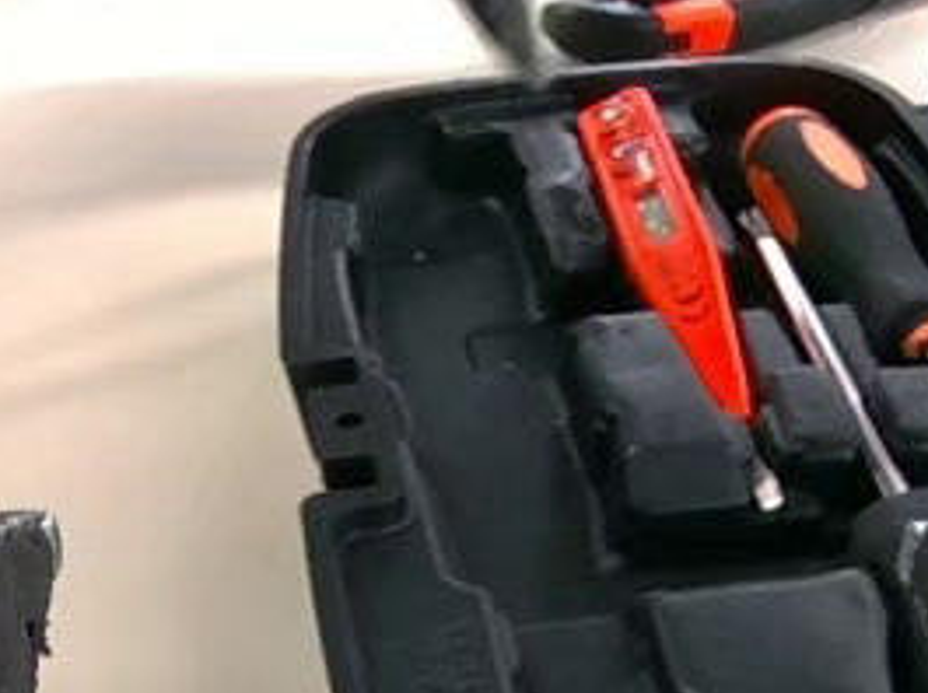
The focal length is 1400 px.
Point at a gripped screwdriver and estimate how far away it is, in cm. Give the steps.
Pixel: (656, 211)
Opposite edges: (635, 279), (717, 247)
Apparent span = sqrt((717 - 635)^2 + (279 - 247)^2) = 88 px
Real span ≈ 1.7 cm
Depth = focal length * real span / apparent span = 1400 * 1.7 / 88 = 27.0 cm
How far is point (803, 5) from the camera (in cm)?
40.4
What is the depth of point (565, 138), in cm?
31.2
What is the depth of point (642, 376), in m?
0.248
